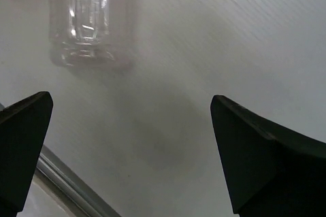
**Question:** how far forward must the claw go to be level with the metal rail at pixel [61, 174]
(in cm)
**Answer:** 1 centimeter

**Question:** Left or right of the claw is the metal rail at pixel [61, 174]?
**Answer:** left

